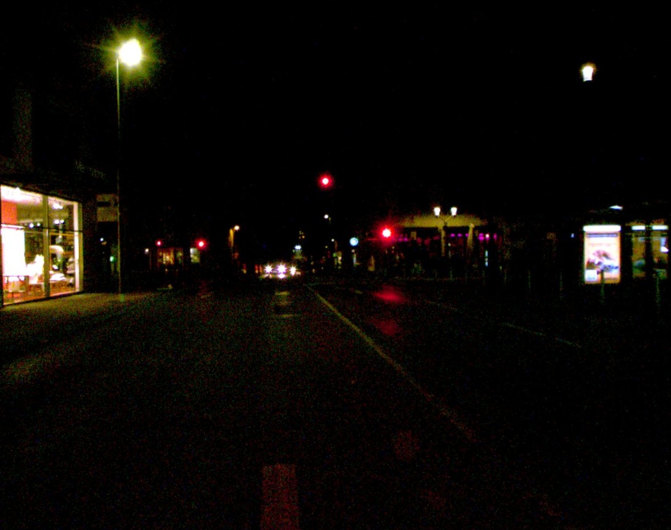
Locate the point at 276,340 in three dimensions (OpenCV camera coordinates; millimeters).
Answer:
(-1255, 1450, 10409)

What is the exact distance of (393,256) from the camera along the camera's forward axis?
41680 millimetres

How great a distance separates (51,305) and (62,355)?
8.51 meters

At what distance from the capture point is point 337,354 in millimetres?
9179

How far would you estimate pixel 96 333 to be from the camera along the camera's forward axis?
453 inches

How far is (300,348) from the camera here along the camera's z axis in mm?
9610

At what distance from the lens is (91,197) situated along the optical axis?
19292 millimetres

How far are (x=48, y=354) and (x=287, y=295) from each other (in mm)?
13335

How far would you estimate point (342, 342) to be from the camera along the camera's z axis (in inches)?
408

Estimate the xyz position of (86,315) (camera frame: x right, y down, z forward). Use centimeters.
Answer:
(-690, 137, 1412)

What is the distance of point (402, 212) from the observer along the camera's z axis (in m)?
39.4

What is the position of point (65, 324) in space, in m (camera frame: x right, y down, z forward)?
(-6.47, 1.40, 12.19)

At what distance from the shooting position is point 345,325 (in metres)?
12.7

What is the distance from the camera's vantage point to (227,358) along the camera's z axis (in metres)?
8.77

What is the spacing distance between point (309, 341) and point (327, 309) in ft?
19.7

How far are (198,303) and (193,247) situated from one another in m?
34.8
